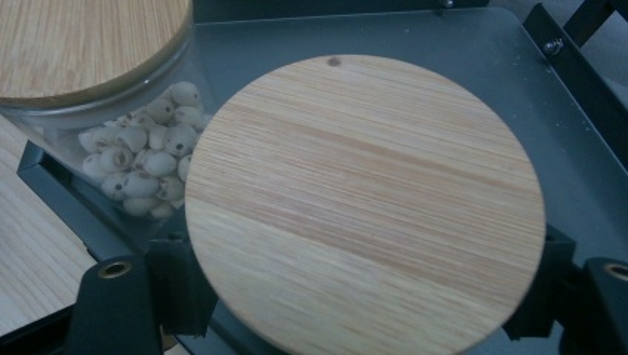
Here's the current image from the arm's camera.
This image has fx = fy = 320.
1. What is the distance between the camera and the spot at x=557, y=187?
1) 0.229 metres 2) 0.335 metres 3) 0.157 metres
3
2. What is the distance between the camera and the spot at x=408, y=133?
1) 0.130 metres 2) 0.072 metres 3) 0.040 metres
2
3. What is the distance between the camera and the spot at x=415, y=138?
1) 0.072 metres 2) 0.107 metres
1
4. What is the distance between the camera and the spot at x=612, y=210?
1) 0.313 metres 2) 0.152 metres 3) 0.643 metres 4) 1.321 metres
2
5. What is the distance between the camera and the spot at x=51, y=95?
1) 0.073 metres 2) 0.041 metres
1
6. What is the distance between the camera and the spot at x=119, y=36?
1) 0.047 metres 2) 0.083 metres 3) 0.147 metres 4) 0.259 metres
2
